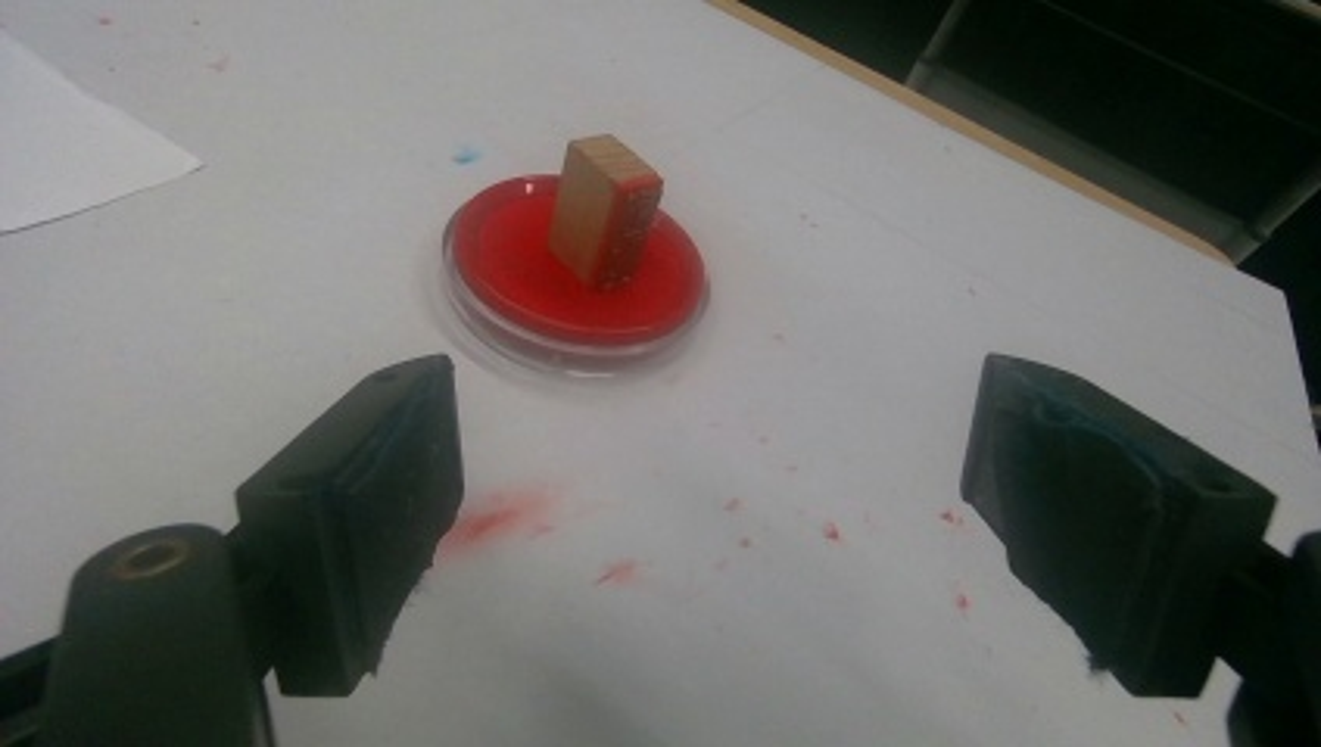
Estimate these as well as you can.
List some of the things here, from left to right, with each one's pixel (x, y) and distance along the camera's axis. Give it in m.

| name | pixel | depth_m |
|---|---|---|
| white paper sheet | [63, 150] | 0.195 |
| red round dish | [500, 250] | 0.194 |
| wooden block | [605, 203] | 0.175 |

